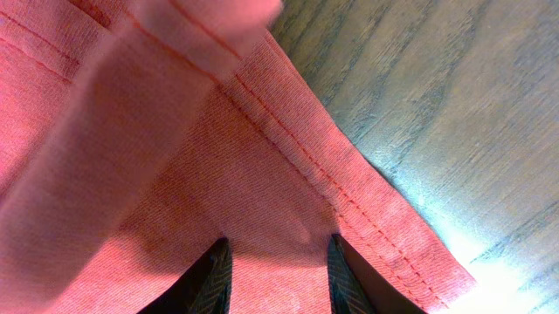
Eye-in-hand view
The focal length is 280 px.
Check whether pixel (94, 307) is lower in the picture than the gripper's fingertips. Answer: yes
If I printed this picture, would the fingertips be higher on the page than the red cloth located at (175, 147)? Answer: no
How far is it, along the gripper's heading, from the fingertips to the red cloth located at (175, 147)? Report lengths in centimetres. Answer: 0.6 centimetres
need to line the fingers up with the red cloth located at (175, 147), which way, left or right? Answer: left
